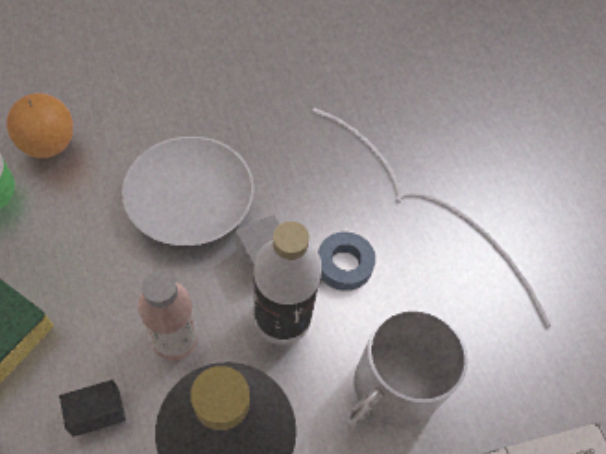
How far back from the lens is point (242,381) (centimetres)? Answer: 33
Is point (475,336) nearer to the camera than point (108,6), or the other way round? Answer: point (475,336)
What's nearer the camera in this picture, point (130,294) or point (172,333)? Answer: point (172,333)
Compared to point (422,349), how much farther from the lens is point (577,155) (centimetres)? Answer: 16
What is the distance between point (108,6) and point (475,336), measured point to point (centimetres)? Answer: 66
